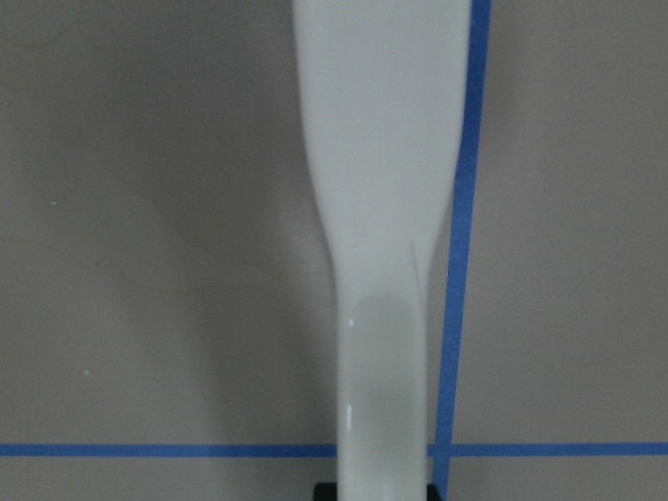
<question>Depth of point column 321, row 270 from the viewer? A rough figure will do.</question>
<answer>25 cm or so.</answer>
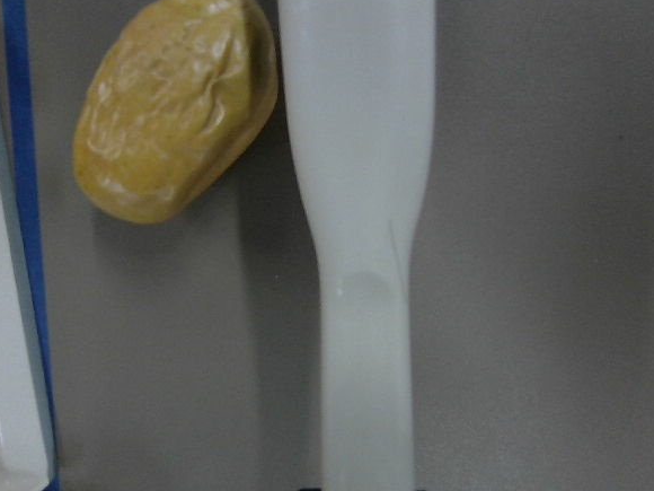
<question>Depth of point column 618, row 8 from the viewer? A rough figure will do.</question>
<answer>21 cm or so.</answer>
